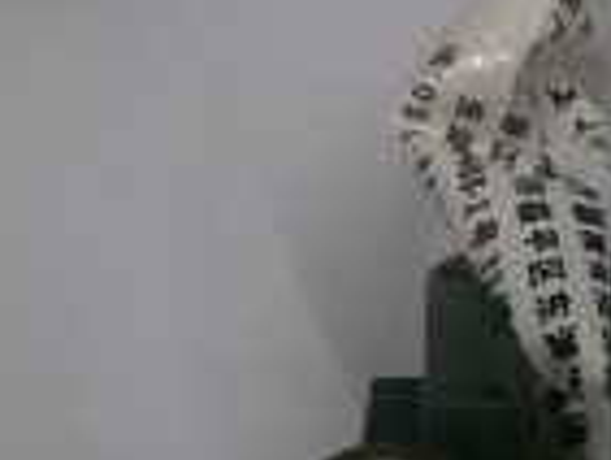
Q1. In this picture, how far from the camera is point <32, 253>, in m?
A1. 0.134

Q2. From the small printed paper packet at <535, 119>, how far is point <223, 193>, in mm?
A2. 56

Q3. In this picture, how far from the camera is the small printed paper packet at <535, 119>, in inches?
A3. 3.5

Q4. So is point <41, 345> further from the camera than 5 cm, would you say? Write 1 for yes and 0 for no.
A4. 1

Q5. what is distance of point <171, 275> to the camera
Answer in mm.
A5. 128

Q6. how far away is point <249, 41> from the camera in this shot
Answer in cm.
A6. 14.7

